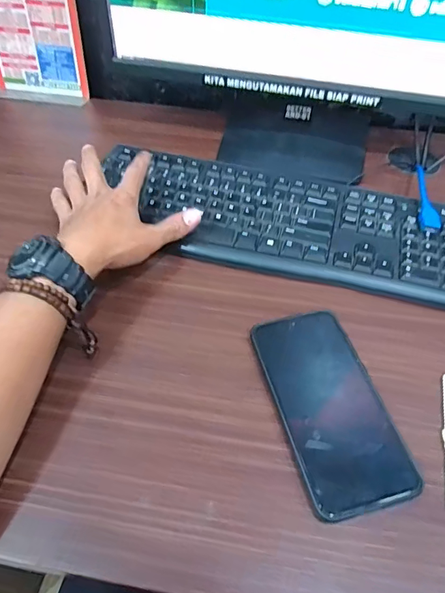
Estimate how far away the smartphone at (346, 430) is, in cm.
33.9
